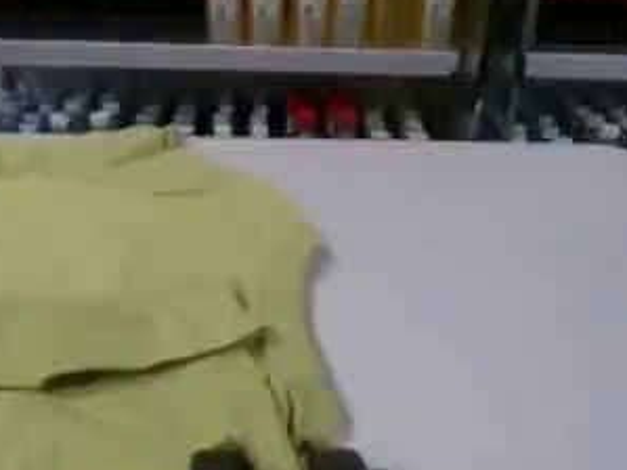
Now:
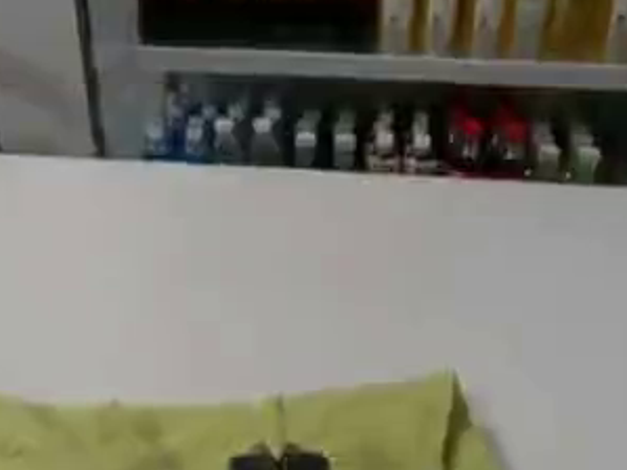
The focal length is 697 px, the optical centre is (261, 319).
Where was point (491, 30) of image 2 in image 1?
[316, 20]
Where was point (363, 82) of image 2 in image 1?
[198, 73]
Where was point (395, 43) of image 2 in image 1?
[225, 33]
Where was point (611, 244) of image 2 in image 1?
[383, 190]
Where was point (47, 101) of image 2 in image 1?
out of view
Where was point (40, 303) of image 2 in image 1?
out of view
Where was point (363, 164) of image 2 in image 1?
hidden
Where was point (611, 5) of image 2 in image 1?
out of view
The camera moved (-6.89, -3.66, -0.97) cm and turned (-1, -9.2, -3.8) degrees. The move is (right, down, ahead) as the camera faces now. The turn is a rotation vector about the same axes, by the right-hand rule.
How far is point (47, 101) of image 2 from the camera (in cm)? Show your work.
In image 1: out of view, so can't triangulate
Depth ~ 197.1 cm
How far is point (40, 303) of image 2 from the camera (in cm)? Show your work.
In image 1: out of view, so can't triangulate
Depth ~ 39.4 cm
